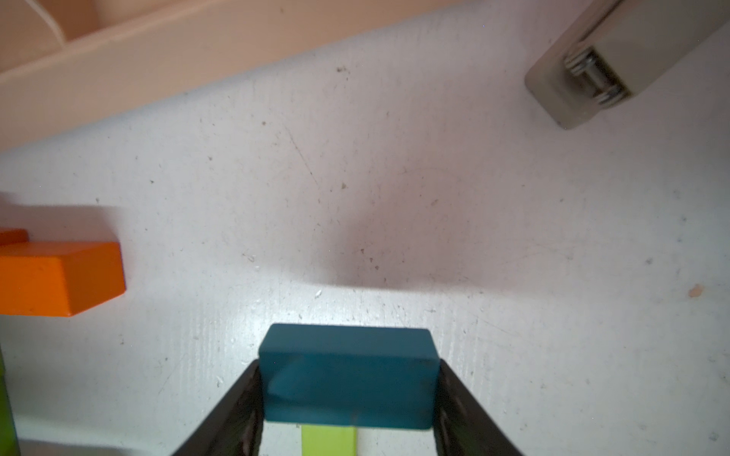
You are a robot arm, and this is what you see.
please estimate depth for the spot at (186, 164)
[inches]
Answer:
5.2
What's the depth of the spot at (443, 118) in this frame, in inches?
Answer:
4.8
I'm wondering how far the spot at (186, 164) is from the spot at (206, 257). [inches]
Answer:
1.8
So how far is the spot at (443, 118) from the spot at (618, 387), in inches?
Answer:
6.3
